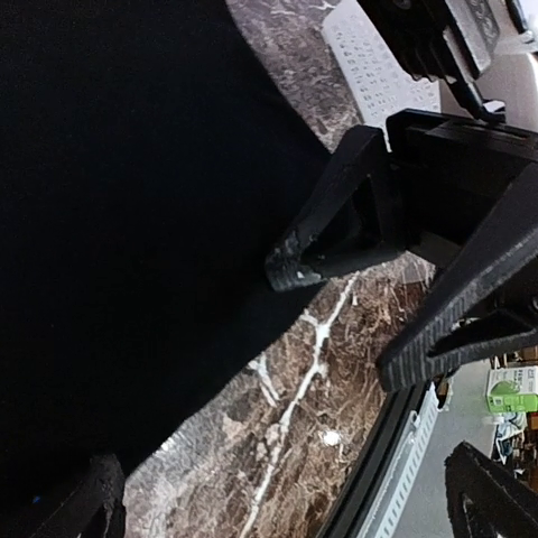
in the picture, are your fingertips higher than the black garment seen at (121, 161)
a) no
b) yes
a
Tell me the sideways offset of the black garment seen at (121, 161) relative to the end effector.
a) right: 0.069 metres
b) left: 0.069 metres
b
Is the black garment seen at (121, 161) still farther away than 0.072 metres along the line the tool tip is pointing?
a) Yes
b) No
a
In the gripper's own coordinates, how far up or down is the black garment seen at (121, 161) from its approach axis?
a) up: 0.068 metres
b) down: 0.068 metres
a
